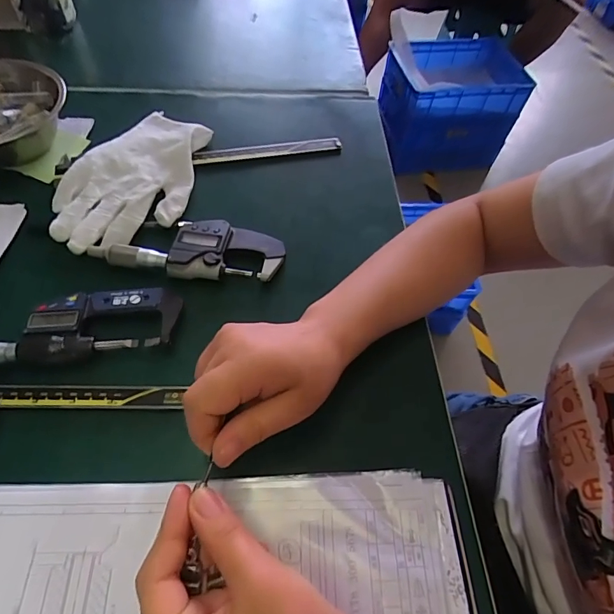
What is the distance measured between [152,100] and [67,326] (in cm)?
30.4

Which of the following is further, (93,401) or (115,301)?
(115,301)

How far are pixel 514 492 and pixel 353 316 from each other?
0.681 ft

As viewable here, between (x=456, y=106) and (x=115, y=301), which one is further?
(x=456, y=106)

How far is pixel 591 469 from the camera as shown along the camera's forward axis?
0.26 m

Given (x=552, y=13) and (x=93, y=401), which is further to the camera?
(x=552, y=13)

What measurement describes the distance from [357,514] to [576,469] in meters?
0.14

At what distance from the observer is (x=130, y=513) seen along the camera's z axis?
0.26m

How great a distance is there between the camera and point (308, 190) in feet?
1.41

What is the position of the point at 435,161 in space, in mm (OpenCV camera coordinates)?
(408, -462, 1395)

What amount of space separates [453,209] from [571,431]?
191 millimetres

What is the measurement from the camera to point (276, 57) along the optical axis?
541 mm

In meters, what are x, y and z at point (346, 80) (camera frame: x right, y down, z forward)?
(0.048, -0.276, 0.536)

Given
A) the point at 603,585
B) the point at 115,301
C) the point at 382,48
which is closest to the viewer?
the point at 603,585

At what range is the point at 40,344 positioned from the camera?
31.5 cm

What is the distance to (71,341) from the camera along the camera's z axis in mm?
316

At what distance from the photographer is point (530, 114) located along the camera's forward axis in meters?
1.88

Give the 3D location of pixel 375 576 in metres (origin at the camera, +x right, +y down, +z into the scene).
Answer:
(0.039, 0.153, 0.248)

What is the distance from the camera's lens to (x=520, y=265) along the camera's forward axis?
1.180ft

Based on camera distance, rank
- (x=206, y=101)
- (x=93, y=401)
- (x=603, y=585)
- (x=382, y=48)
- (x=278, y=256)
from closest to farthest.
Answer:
1. (x=603, y=585)
2. (x=93, y=401)
3. (x=278, y=256)
4. (x=206, y=101)
5. (x=382, y=48)

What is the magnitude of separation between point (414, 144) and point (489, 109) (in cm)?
23.2

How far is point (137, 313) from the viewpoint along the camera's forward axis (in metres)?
0.34

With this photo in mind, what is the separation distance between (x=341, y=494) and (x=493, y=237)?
0.771 feet
